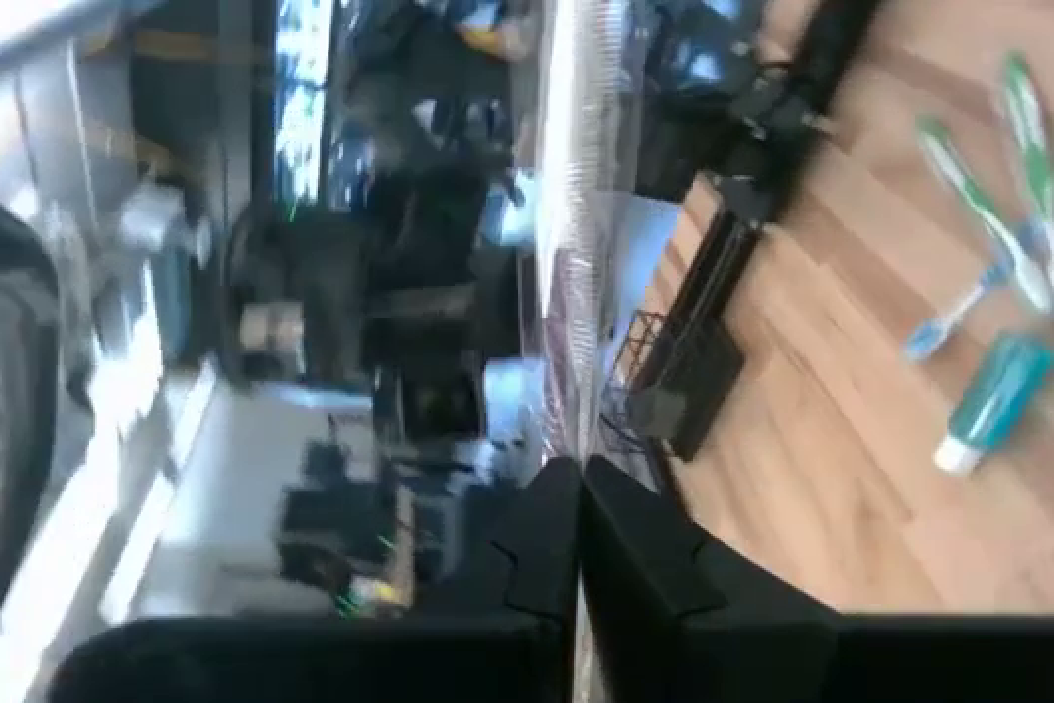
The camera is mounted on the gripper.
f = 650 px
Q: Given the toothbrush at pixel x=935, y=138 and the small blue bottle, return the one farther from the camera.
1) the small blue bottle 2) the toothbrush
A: 2
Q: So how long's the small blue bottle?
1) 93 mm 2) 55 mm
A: 1
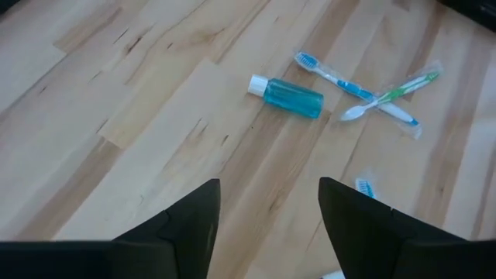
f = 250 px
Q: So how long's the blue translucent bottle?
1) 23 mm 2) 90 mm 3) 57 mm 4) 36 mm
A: 2
